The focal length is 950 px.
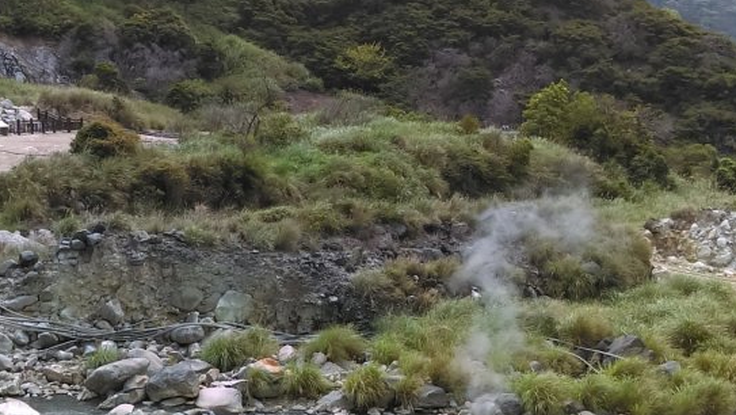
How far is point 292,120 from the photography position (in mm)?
20696

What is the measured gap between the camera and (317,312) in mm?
13021

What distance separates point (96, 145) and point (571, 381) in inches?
370

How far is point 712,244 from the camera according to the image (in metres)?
19.2

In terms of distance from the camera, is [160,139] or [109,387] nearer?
[109,387]

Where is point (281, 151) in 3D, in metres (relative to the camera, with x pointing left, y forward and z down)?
(1.69, 18.38, -1.09)

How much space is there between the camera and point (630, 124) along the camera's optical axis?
2551 centimetres

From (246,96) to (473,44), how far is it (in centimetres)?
1193

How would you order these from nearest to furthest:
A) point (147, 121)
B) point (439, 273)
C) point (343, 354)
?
point (343, 354)
point (439, 273)
point (147, 121)

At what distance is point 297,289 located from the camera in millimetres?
13177

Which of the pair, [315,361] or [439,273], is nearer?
[315,361]

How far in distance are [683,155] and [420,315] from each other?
1680 cm

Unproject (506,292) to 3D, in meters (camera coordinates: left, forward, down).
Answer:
(-2.00, 13.78, 1.23)

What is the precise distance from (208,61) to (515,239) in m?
19.6

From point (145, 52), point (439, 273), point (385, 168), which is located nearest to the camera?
point (439, 273)

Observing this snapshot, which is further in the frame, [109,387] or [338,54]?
[338,54]

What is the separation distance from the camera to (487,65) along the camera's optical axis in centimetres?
3661

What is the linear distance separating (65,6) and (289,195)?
65.6 feet

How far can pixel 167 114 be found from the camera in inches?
973

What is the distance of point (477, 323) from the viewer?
12.4 m

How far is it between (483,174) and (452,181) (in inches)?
29.6

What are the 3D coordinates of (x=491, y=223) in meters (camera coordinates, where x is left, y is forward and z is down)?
(-2.10, 16.31, 0.27)

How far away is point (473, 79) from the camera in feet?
113
